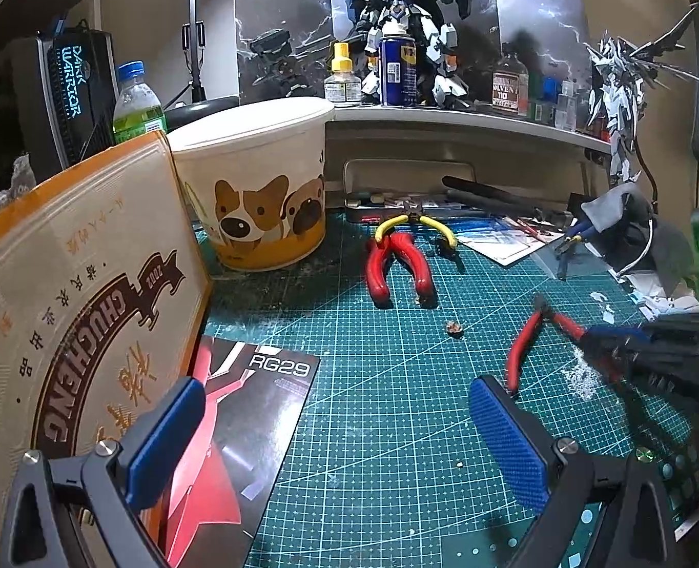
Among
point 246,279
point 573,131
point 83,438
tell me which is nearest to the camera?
point 83,438

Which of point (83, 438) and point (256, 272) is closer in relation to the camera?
point (83, 438)

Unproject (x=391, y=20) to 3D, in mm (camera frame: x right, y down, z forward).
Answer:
(58, -339, 301)

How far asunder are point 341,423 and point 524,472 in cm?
12.9

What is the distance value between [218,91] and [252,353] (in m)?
0.397

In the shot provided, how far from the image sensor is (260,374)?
0.680 feet

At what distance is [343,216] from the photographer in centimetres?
41.4

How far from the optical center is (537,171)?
0.451m

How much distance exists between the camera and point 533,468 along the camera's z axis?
0.062m

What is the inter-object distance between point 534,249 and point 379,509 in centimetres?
33.0

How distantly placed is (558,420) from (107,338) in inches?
10.49

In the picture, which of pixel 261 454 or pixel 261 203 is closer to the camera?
pixel 261 454

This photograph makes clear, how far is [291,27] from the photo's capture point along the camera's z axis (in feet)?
1.133

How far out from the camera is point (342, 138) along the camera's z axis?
0.445m

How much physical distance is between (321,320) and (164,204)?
5.98 inches

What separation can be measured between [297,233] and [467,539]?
0.279 metres

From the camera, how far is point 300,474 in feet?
0.495

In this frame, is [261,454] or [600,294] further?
[600,294]

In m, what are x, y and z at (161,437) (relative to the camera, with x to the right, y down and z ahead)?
(-0.054, 0.045, 0.072)

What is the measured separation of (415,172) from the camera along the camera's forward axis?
44.4 centimetres

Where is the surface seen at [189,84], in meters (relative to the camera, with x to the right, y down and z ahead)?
(-0.242, -0.308, 0.370)

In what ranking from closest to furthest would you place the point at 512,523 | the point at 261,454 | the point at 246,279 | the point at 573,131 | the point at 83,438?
the point at 83,438 → the point at 512,523 → the point at 261,454 → the point at 246,279 → the point at 573,131

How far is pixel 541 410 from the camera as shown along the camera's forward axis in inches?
6.78
